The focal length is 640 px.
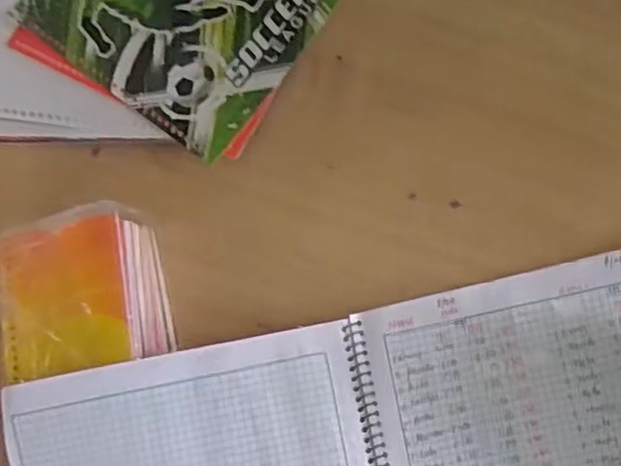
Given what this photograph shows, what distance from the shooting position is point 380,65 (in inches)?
17.65

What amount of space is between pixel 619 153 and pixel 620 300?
9.5 centimetres

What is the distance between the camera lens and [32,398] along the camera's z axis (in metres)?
0.41

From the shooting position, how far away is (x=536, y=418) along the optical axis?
345mm

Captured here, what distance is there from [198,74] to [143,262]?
0.14 meters

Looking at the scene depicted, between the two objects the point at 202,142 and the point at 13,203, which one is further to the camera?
the point at 13,203

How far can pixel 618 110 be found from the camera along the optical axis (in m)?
0.39

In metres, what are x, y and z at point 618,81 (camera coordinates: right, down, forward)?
(0.194, -0.096, 0.389)

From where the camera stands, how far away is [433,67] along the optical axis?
43.5 centimetres

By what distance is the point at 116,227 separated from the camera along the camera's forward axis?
0.43 m

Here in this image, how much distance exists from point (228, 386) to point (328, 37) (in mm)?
241

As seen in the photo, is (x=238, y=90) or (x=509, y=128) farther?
(x=238, y=90)

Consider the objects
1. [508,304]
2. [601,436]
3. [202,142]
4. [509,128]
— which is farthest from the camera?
[202,142]

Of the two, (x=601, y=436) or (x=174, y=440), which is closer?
(x=601, y=436)

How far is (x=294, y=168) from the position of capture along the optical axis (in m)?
0.44

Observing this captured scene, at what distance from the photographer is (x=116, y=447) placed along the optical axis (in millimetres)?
391

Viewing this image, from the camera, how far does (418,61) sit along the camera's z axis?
1.440 feet

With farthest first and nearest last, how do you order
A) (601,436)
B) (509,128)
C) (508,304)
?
1. (509,128)
2. (508,304)
3. (601,436)

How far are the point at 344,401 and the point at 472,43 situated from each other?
0.24 m

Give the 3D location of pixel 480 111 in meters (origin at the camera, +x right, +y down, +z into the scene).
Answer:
(0.112, -0.078, 0.415)

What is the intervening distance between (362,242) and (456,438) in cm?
14.0

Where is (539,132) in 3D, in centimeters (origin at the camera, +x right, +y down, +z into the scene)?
(14.6, -6.4, 39.8)

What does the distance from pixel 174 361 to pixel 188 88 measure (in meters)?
0.19
